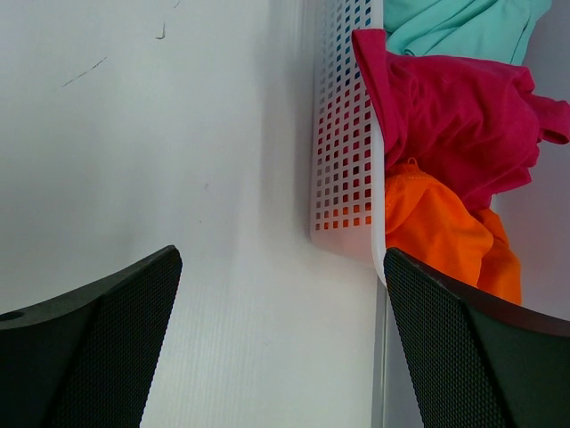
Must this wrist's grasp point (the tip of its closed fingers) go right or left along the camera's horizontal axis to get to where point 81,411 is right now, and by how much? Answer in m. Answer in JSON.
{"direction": "left", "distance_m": 0.045}

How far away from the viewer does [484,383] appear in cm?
7.5

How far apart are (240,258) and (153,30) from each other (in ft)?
0.61

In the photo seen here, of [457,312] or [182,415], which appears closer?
[457,312]

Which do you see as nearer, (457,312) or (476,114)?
(457,312)

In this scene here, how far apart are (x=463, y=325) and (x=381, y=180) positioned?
177 millimetres

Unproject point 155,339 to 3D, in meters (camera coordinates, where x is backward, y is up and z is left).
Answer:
(-0.123, -0.045, 0.047)

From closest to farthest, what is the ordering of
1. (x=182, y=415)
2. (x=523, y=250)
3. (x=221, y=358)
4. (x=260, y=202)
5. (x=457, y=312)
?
1. (x=457, y=312)
2. (x=182, y=415)
3. (x=221, y=358)
4. (x=260, y=202)
5. (x=523, y=250)

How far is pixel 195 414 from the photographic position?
0.833ft

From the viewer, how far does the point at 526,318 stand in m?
0.08

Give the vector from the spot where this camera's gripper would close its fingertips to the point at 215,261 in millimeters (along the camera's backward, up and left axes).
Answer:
(-127, -20, 53)

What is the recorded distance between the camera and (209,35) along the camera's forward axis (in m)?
0.29

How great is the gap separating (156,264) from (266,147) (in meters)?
0.21

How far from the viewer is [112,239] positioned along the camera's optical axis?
0.23 metres

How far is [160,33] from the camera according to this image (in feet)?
0.86

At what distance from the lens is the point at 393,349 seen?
0.43 m

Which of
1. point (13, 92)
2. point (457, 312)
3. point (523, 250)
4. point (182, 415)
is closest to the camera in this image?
point (457, 312)

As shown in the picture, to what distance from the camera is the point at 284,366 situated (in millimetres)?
313

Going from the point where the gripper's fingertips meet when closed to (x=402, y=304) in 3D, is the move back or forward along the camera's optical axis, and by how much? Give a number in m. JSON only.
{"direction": "back", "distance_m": 0.021}

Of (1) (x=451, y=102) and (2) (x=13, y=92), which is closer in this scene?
(2) (x=13, y=92)

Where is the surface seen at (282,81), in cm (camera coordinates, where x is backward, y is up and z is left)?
(-34.4, 13.0, 0.3)

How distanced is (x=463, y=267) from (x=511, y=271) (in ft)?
0.34

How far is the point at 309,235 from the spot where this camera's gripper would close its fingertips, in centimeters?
19.9

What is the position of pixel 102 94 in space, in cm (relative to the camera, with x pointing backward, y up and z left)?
(-23.2, 8.0, 12.3)

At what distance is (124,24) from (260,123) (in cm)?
12.9

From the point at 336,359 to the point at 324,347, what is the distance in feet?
0.08

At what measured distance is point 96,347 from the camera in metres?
0.09
